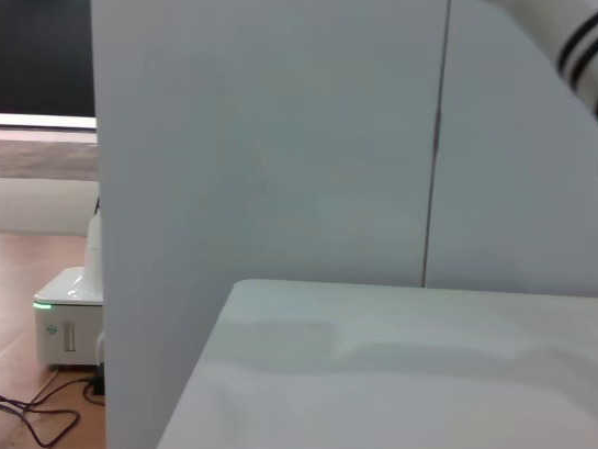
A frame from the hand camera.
How far are point (x=576, y=154) and point (x=308, y=74) from each other (centimeters)? Just the number. Answer: 32.2
How far are point (x=274, y=91) and point (x=200, y=325) from each other (centimeters)? Just the number. Answer: 30.2
How far are point (x=307, y=378) and point (x=378, y=12) from each other (centimeters)? Just the number. Answer: 41.9
i need the depth for point (x=274, y=91)
Report lengths in centimeters. Just the number. Answer: 75.7
depth from camera for point (x=307, y=378)
Report lengths in centimeters. Just the number. Answer: 53.2
